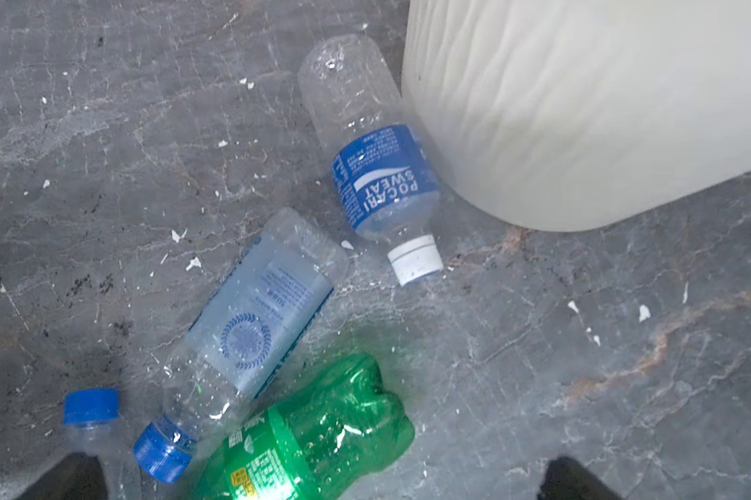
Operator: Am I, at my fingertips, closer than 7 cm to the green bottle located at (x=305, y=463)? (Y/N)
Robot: N
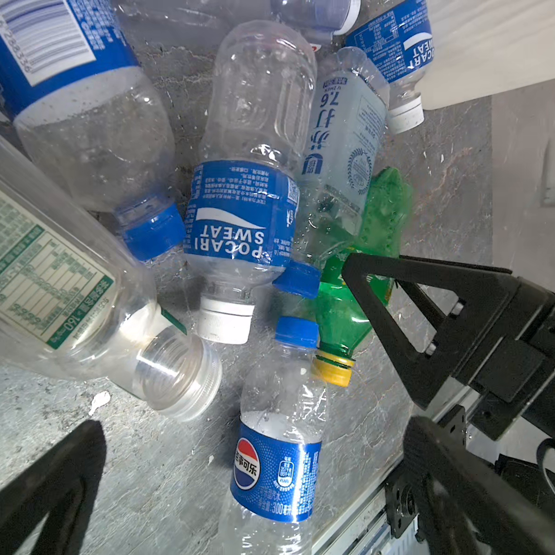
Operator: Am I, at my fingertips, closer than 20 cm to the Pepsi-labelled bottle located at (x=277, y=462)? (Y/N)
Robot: Y
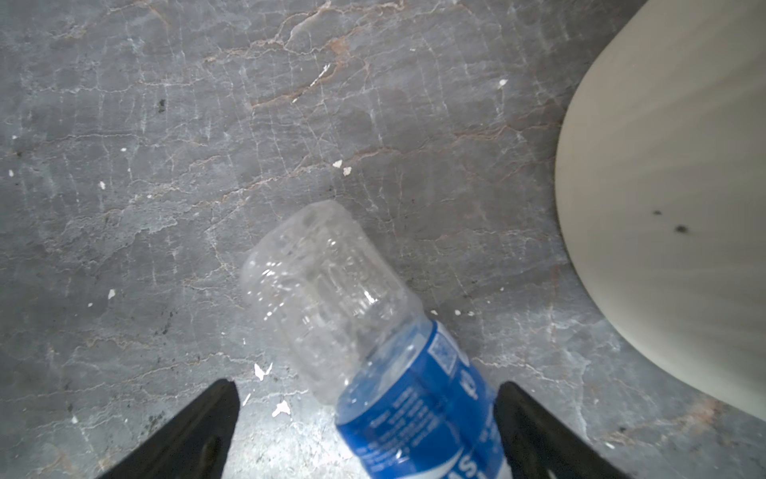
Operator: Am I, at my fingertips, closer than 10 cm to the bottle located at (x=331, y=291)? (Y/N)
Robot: Y
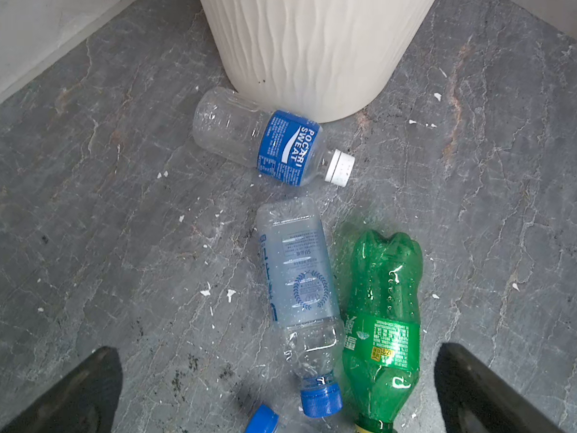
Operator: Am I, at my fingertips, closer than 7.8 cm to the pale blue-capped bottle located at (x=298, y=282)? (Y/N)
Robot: N
